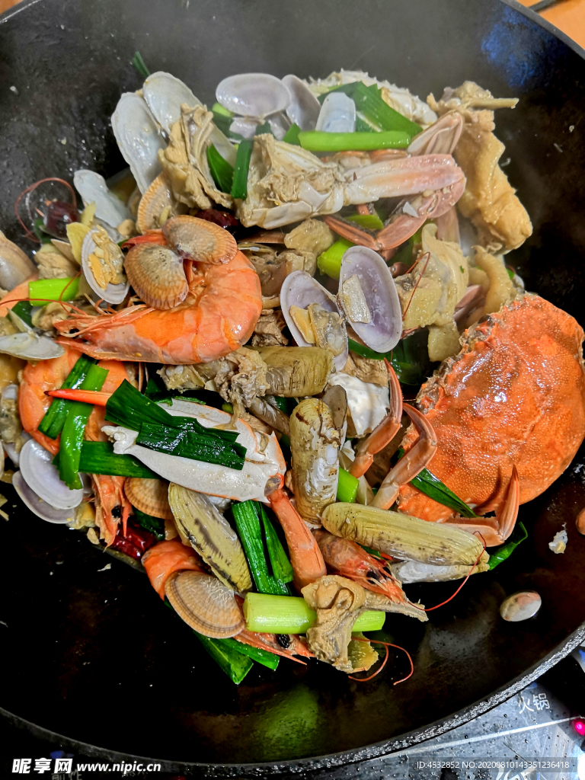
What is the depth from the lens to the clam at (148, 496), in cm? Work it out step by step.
Edge pixels: (125, 494), (167, 494)
Real size across the line of sight ≈ 1.8 cm
Size in the image = 167 − 125 = 42 px
Focal length ≈ 610 px
Depth = focal length × real size / size in the image = 610 × 1.8 / 42 = 26.1 cm
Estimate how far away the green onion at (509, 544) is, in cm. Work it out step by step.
Edge pixels: (524, 527), (489, 569)
Real size across the line of sight ≈ 2.1 cm
Size in the image = √((524 − 489)² + (569 − 527)²) = 55 px
Depth = focal length × real size / size in the image = 610 × 2.1 / 55 = 23.3 cm
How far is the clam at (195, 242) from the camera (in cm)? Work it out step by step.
Edge pixels: (162, 230), (237, 249)
Real size across the line of sight ≈ 3.7 cm
Size in the image = √((237 − 162)² + (249 − 230)²) = 77 px
Depth = focal length × real size / size in the image = 610 × 3.7 / 77 = 29.3 cm
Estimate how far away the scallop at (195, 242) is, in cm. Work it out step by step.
Edge pixels: (162, 230), (237, 248)
Real size across the line of sight ≈ 3.7 cm
Size in the image = √((237 − 162)² + (248 − 230)²) = 77 px
Depth = focal length × real size / size in the image = 610 × 3.7 / 77 = 29.3 cm
